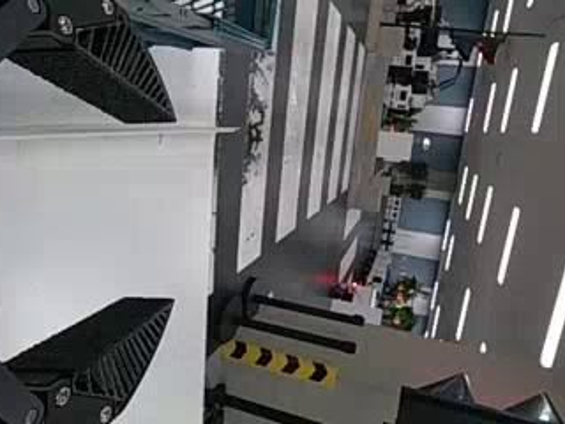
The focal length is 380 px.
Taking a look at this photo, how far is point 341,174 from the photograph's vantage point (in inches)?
224.61

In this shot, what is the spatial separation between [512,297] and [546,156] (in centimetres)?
196.9

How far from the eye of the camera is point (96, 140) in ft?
1.37

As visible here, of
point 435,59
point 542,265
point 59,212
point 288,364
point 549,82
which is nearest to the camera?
point 59,212

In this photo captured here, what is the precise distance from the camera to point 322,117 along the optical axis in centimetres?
414.9

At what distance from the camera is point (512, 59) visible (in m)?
7.65

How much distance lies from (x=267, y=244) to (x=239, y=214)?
26.71 inches

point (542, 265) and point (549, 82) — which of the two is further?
point (549, 82)

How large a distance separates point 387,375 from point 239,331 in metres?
1.07

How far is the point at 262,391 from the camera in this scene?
2.60 meters

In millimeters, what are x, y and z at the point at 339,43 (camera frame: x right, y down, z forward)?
(660, -1932, 4325)

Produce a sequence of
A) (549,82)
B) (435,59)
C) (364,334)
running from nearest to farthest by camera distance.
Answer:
(364,334), (549,82), (435,59)

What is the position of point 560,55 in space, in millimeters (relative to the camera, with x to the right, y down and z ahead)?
(3712, -2092, 4837)

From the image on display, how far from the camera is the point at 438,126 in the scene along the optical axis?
1247.5 cm

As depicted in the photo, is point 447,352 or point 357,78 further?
point 357,78

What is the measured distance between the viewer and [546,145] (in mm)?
4824

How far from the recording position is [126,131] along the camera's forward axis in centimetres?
42.3

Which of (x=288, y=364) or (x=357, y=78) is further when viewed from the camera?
(x=357, y=78)

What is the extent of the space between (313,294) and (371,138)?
342.3cm

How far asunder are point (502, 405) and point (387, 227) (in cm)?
1153.8

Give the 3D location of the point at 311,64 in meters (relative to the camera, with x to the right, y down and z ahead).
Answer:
(0.271, -1.353, 3.485)

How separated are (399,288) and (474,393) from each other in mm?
8699

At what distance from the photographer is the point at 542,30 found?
5734 millimetres
